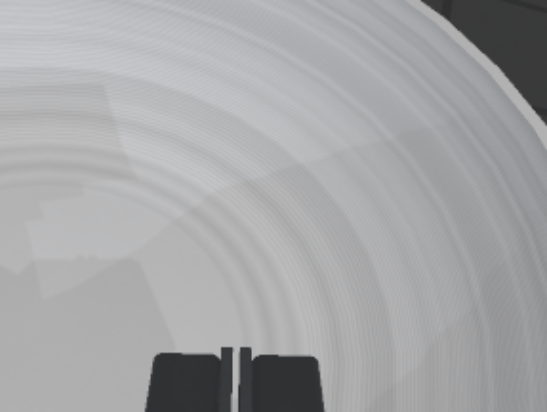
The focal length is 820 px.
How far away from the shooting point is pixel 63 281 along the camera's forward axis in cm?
17.0

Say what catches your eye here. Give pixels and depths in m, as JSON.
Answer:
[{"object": "bowl", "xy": [75, 210], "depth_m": 0.181}]

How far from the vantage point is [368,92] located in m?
0.184

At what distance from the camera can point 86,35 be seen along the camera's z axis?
0.195 metres

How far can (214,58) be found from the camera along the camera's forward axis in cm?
19.6

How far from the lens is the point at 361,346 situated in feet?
0.540

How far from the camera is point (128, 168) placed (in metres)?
0.190

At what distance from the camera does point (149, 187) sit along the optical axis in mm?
188
